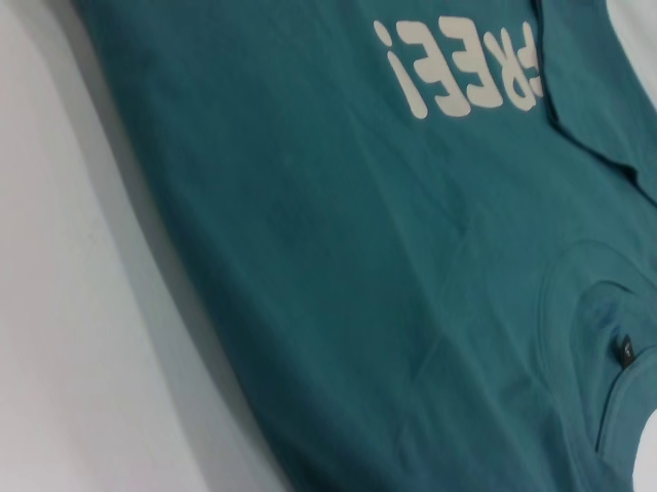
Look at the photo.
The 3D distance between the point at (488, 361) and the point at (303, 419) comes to 4.0 inches.
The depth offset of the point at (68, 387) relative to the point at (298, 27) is -3.9 inches.
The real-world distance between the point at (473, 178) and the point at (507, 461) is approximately 5.1 inches.
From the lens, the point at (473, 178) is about 11.8 inches away.
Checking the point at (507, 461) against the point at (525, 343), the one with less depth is the point at (507, 461).
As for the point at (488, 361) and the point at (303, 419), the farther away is the point at (488, 361).
